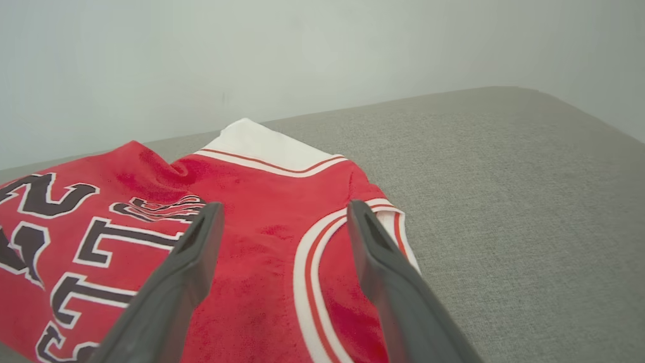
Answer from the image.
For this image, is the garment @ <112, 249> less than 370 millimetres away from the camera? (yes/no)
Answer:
Yes
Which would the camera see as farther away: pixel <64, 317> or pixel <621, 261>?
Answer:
Pixel <621, 261>
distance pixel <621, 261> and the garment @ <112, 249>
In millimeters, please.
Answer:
Approximately 315 millimetres
